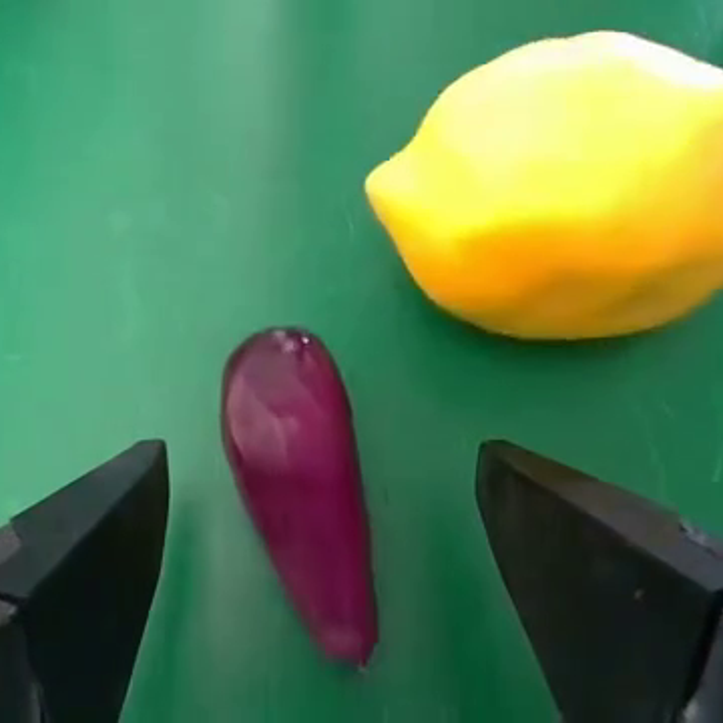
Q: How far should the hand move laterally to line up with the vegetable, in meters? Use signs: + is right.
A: -0.004
